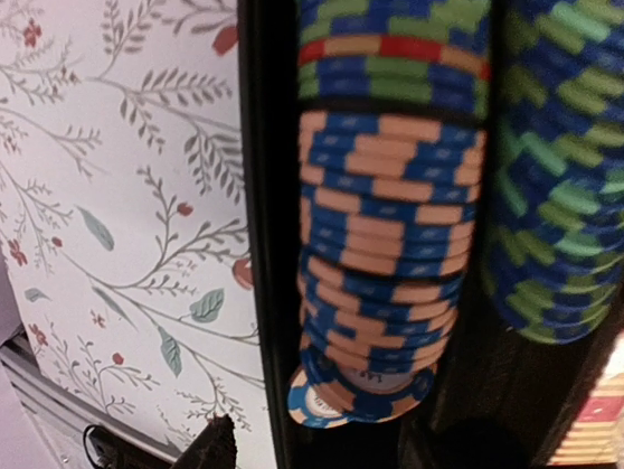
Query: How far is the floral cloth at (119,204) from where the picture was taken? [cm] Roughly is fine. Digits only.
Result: 14
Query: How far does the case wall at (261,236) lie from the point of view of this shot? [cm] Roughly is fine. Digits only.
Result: 9
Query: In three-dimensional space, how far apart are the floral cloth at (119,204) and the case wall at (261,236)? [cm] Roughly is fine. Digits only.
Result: 8
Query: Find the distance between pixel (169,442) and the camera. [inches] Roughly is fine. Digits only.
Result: 8
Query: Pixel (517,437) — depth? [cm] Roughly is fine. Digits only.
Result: 12
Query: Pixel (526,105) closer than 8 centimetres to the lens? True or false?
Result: True.
